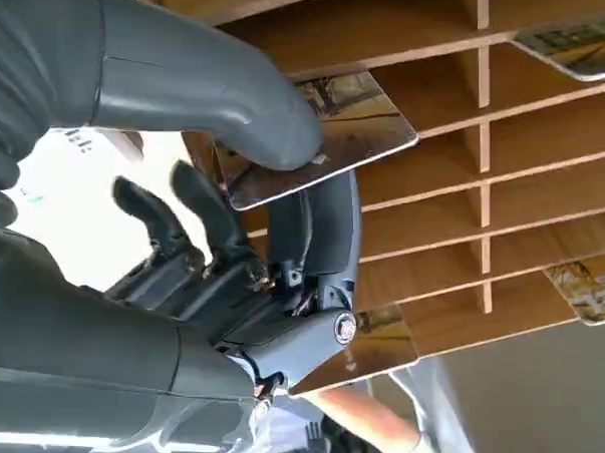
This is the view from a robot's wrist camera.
Looking at the wooden rack at pixel (x=543, y=159) and the spot at (x=534, y=281), the one further back is the spot at (x=534, y=281).
Along the camera's viewing axis, the spot at (x=534, y=383) is 322 millimeters out.
The camera sees the spot at (x=429, y=219) at a depth of 190 millimeters.
The spot at (x=104, y=204) appears at a camera distance of 290 millimeters.
From the camera's viewpoint, the closer of the spot at (x=496, y=424) and the spot at (x=534, y=318) is the spot at (x=534, y=318).
Going straight from the spot at (x=464, y=198) to the wooden rack at pixel (x=543, y=159) covers 36 millimeters.
The image puts the spot at (x=464, y=198) at a depth of 190 millimeters.
